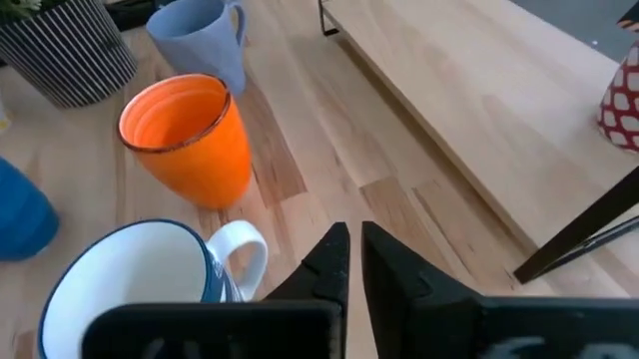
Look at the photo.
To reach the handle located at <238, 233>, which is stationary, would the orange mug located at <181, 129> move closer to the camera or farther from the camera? closer
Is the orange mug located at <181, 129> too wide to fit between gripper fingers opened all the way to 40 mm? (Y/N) Y
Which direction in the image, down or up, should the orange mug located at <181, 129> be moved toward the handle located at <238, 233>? down
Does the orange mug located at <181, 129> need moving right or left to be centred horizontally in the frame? right
